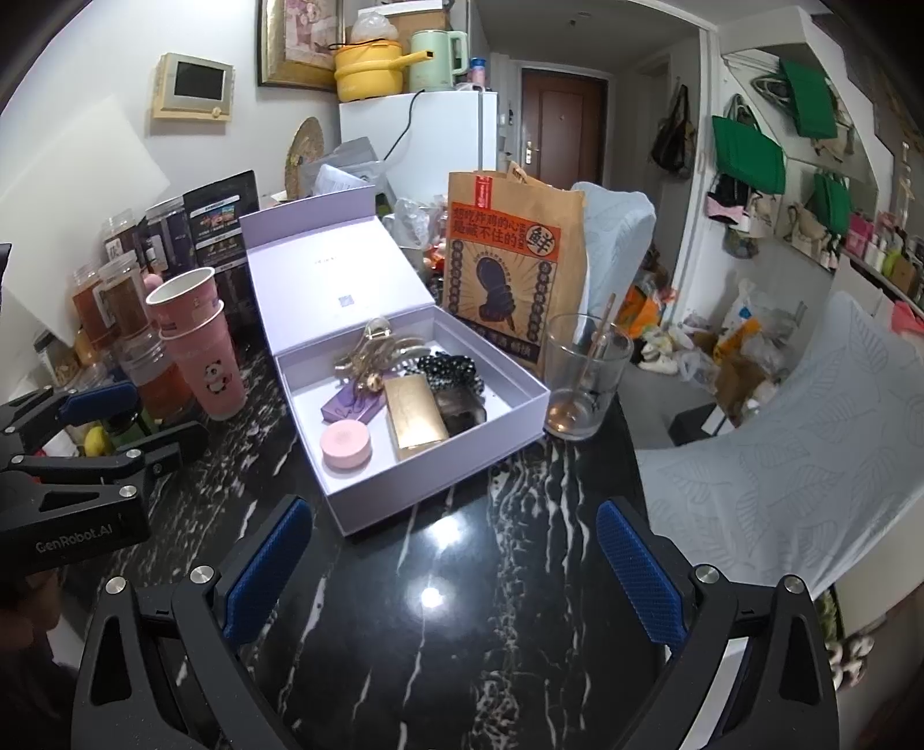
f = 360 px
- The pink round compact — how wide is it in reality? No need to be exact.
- The breadth of the pink round compact is about 5 cm.
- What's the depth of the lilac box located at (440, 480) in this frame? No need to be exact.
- Seen from the camera, the lilac box located at (440, 480) lies at a depth of 30 cm.
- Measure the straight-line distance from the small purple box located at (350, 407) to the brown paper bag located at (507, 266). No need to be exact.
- Going straight from the small purple box located at (350, 407) to the brown paper bag covers 23 cm.
